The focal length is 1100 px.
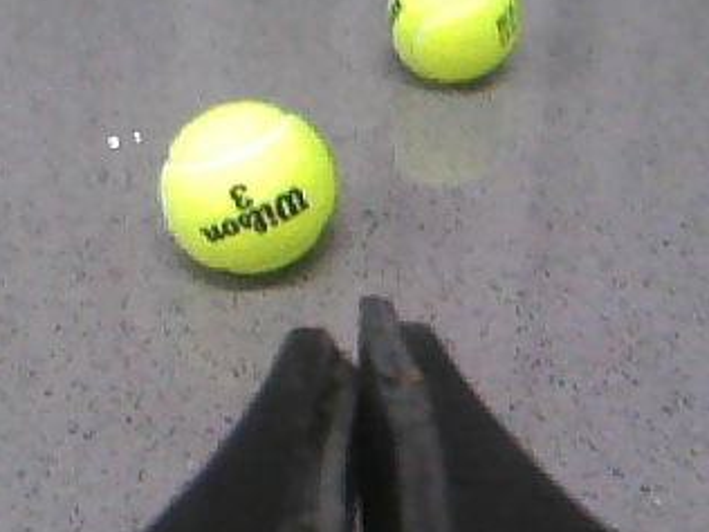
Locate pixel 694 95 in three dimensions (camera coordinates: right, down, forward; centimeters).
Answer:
(17.5, -8.8, 56.1)

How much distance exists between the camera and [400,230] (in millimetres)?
466

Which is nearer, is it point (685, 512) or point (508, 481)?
point (508, 481)

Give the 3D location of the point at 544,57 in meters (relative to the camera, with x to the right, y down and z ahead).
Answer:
(0.104, -0.114, 0.596)

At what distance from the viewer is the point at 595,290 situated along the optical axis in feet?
1.43

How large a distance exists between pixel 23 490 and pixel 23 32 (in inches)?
13.52

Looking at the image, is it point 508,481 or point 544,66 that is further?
point 544,66

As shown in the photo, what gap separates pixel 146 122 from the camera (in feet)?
1.76

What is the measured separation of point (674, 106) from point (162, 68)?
26.8cm

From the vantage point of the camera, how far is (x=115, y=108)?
0.55 m

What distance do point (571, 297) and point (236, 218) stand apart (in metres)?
0.13

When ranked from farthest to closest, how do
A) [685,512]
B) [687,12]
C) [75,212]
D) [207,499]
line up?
[687,12]
[75,212]
[685,512]
[207,499]

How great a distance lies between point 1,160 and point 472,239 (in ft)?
0.73

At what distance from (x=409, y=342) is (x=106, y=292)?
0.33 m

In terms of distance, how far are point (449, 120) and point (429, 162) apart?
1.59 inches

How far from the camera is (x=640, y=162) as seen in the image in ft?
1.67

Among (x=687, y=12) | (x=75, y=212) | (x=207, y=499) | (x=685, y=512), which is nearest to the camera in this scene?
(x=207, y=499)

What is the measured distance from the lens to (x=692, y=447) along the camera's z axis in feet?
1.22

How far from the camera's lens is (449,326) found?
41.7 centimetres

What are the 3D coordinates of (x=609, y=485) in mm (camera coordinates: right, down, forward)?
(80, 69, 358)

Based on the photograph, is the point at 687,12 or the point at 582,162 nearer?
the point at 582,162

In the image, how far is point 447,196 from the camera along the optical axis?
1.595 ft

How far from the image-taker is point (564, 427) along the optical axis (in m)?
0.38
